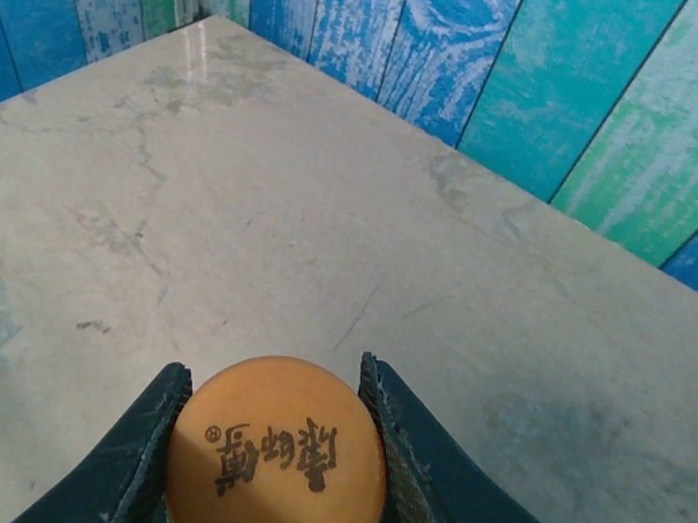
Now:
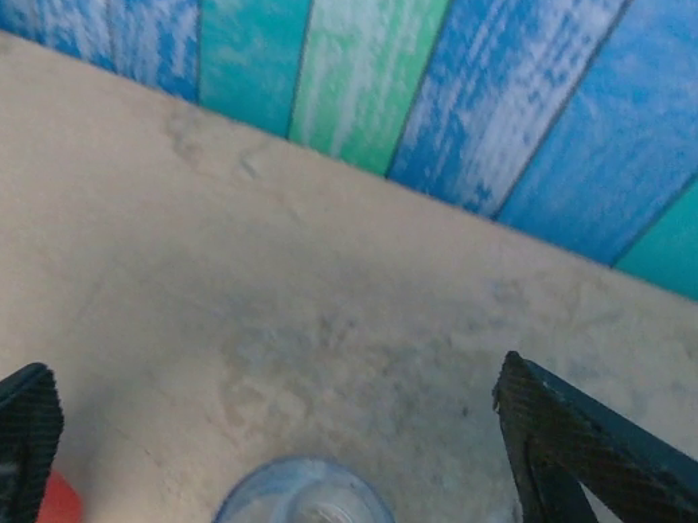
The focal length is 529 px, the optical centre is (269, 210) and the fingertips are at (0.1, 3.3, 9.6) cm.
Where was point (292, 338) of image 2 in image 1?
[559, 418]
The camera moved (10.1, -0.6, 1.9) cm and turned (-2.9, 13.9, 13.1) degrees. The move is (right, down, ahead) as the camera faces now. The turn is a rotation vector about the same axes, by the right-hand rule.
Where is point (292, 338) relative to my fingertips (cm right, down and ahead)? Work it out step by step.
In image 1: (559, 418)
Lens distortion: small
With the camera's turn undone = (559, 418) rotated by (2.9, -13.9, -13.1) degrees = (438, 320)
Disparity in x = 438 − 292 = 146 px
Pixels from centre = 438 − 269 = 169 px
Depth = (focal length × move right − pixels from centre × move ahead) ÷ disparity = (529 × 10.1 − 169 × 1.9) ÷ 146 = (5342.9 − 321.1) ÷ 146 = 5021.8 ÷ 146 = 34.4 cm
Right of the camera = (x − centre x) × depth ÷ focal length = (292 − 269) × 34.4 ÷ 529 = 1.5 cm
Down from the camera = (y − centre y) × depth ÷ focal length = (338 − 210) × 34.4 ÷ 529 = 8.3 cm
Offset = (right, down, depth) − fingertips = (1.5, 8.3, 34.4) − (0.1, 3.3, 9.6) = (1.4, 5.0, 24.8) cm
Is that point where the fingertips would close? no
